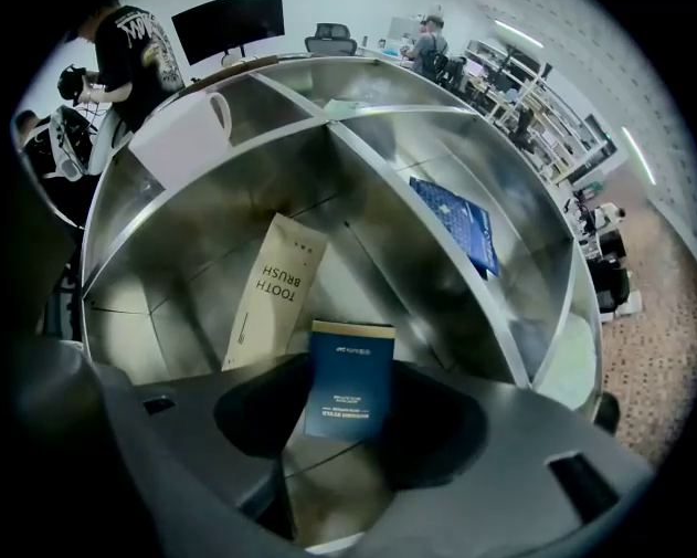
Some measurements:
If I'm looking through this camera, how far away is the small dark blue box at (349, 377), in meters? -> About 0.089 meters.
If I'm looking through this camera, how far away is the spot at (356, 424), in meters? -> About 0.080 meters.
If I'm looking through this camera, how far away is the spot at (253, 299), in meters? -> About 0.105 meters.
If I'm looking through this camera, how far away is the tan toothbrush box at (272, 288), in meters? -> About 0.110 meters.
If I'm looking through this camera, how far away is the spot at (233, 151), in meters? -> About 0.067 meters.
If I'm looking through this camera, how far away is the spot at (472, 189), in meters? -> About 0.183 meters.
